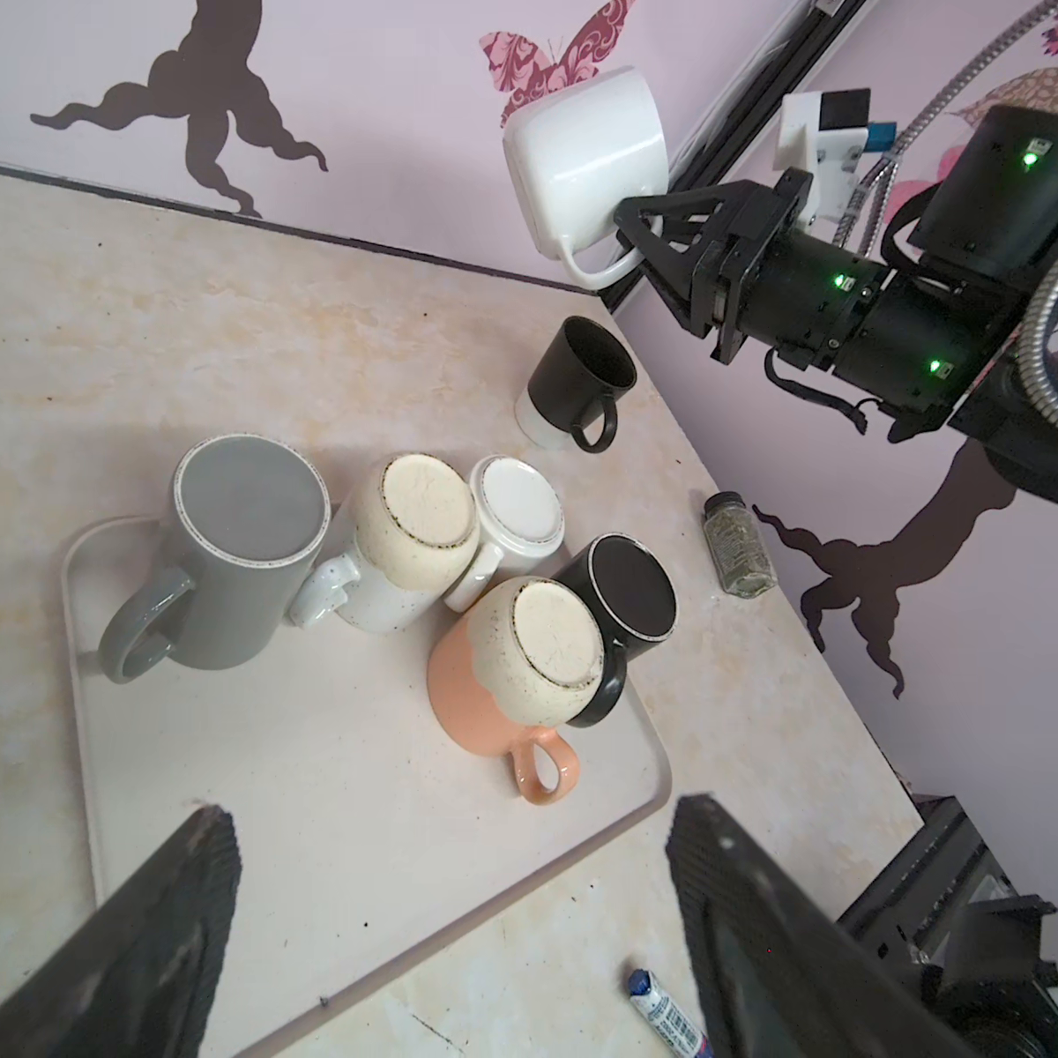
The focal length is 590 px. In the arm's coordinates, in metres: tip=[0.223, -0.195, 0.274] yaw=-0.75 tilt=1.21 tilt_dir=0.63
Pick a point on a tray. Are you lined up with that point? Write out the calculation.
Tray: pixel (391, 839)
Where the gripper would land, going straight down: (196, 973)
Gap right in the image ≈ 0.095 m
Gap up in the image ≈ 0.060 m
Image right, in the arm's axes = (cos(yaw), sin(yaw)) = (cos(-0.75), sin(-0.75)) = (0.732, -0.682)
Image up, in the arm's axes = (-sin(yaw), cos(yaw)) = (0.682, 0.732)
Move = gap right × image right + gap up × image up = 0.095 × (0.732, -0.682) + 0.060 × (0.682, 0.732) = (0.110, -0.021) m
Target = tip + move = (0.223, -0.195) + (0.110, -0.021) = (0.333, -0.216) m
Distance to move = √(0.110² + (-0.021)²) = 0.112 m
Lined up (within 0.02 m)? 0.112 ≥ 0.02, so no
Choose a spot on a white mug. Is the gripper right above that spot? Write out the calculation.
White mug: pixel (398, 548)
Where the gripper would land, going straight down: (196, 973)
Gap right in the image ≈ 0.054 m
Gap up in the image ≈ 0.183 m
Image right, in the arm's axes = (cos(yaw), sin(yaw)) = (cos(-0.75), sin(-0.75)) = (0.732, -0.682)
Image up, in the arm's axes = (-sin(yaw), cos(yaw)) = (0.682, 0.732)
Move = gap right × image right + gap up × image up = 0.054 × (0.732, -0.682) + 0.183 × (0.682, 0.732) = (0.164, 0.097) m
Target = tip + move = (0.223, -0.195) + (0.164, 0.097) = (0.387, -0.098) m
Distance to move = √(0.164² + 0.097²) = 0.191 m
Lined up (within 0.02 m)? 0.191 ≥ 0.02, so no
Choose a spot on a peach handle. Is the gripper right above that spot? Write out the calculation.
Peach handle: pixel (539, 736)
Where the gripper would land, going straight down: (196, 973)
Gap right in the image ≈ 0.170 m
Gap up in the image ≈ 0.111 m
Image right, in the arm's axes = (cos(yaw), sin(yaw)) = (cos(-0.75), sin(-0.75)) = (0.732, -0.682)
Image up, in the arm's axes = (-sin(yaw), cos(yaw)) = (0.682, 0.732)
Move = gap right × image right + gap up × image up = 0.170 × (0.732, -0.682) + 0.111 × (0.682, 0.732) = (0.200, -0.035) m
Target = tip + move = (0.223, -0.195) + (0.200, -0.035) = (0.423, -0.230) m
Distance to move = √(0.200² + (-0.035)²) = 0.203 m
Lined up (within 0.02 m)? 0.203 ≥ 0.02, so no
